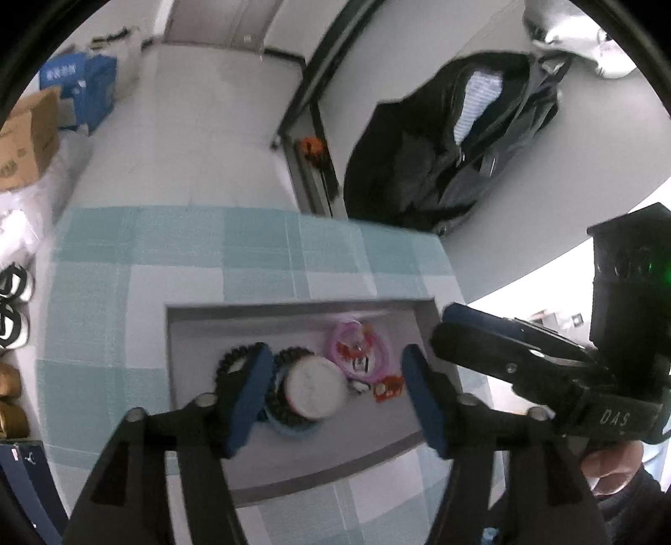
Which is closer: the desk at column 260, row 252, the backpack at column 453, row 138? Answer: Out of the desk at column 260, row 252 and the backpack at column 453, row 138, closest to the camera is the desk.
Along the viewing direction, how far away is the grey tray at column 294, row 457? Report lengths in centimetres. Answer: The distance from the camera to the grey tray at column 294, row 457 is 14.6 cm.
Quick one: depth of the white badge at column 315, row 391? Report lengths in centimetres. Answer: The distance from the camera to the white badge at column 315, row 391 comes out to 14.9 cm.
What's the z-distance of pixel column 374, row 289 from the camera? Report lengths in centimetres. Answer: The camera sees pixel column 374, row 289 at a depth of 24.7 cm.
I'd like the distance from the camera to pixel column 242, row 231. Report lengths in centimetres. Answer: Relative to the camera, pixel column 242, row 231 sits at a depth of 20.5 cm.
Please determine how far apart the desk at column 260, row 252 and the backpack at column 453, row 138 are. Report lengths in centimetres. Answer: distance from the desk at column 260, row 252 to the backpack at column 453, row 138 is roughly 27.0 cm
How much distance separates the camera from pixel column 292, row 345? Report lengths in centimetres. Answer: The distance from the camera to pixel column 292, row 345 comes out to 18.0 cm.
